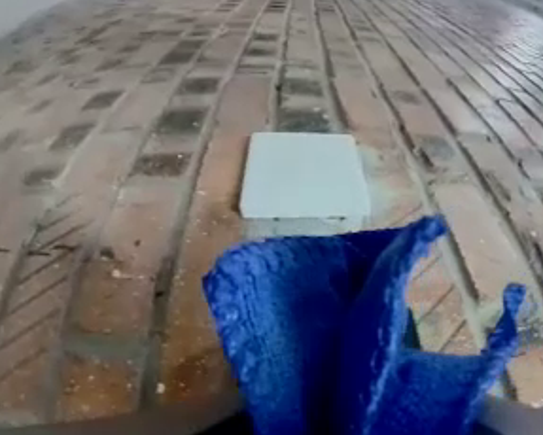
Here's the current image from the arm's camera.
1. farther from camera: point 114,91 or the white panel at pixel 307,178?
point 114,91
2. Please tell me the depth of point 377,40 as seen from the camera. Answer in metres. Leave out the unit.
0.456
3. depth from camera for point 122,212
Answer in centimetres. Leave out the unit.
21.0
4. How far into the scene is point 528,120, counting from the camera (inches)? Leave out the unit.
10.9
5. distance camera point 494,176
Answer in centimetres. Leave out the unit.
20.8
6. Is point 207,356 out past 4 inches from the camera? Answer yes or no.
Yes
